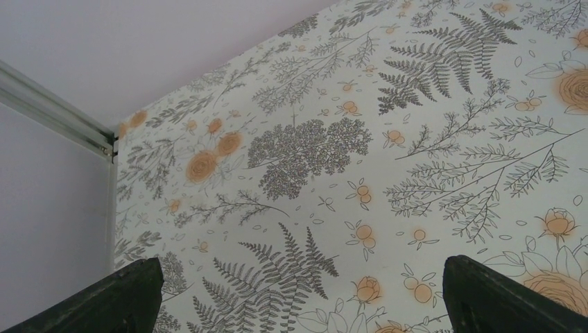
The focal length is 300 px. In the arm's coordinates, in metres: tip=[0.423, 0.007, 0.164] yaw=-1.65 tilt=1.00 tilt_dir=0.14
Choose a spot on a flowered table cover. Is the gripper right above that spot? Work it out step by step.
Flowered table cover: at (370, 152)
Where the gripper would land: (369, 311)
Offset right in the image ≈ 0.017 m
Offset up in the image ≈ 0.133 m
Image right, in the arm's axes = (cos(yaw), sin(yaw)) = (cos(-1.65), sin(-1.65)) = (-0.079, -0.997)
Image up, in the arm's axes = (-sin(yaw), cos(yaw)) = (0.997, -0.079)
Move = offset right * image right + offset up * image up = 0.017 * (-0.079, -0.997) + 0.133 * (0.997, -0.079) = (0.131, -0.027) m
Goal = tip + move = (0.423, 0.007) + (0.131, -0.027) = (0.554, -0.020) m
Distance to move = sqrt(0.131^2 + (-0.027)^2) = 0.134 m
Lined up (within 0.02 m)? 0.134 >= 0.02, so no
